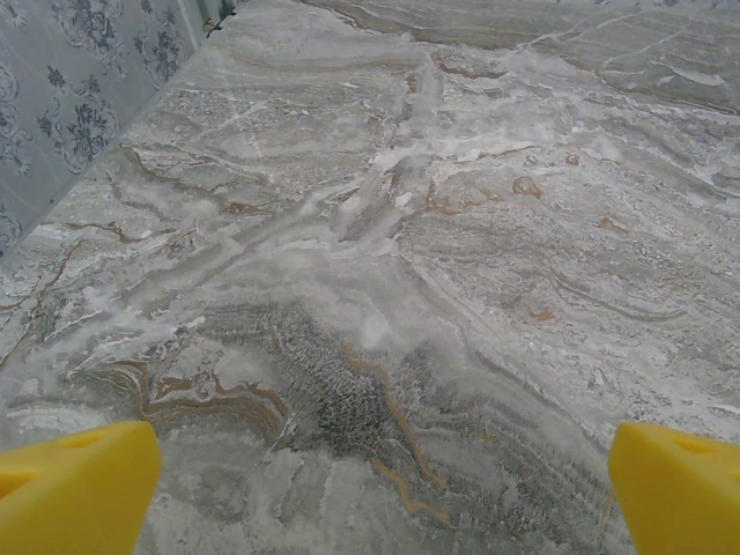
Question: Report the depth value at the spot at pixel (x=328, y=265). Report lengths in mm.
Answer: approx. 200 millimetres

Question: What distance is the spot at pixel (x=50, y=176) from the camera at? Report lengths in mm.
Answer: approx. 306 millimetres

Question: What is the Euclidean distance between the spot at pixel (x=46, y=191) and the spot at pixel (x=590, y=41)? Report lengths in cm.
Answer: approx. 38.7 centimetres

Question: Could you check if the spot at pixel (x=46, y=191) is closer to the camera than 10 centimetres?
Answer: no

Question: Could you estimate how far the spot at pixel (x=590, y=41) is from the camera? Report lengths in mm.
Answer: approx. 310 millimetres

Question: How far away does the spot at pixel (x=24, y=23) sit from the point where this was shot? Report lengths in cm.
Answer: approx. 27.6 centimetres

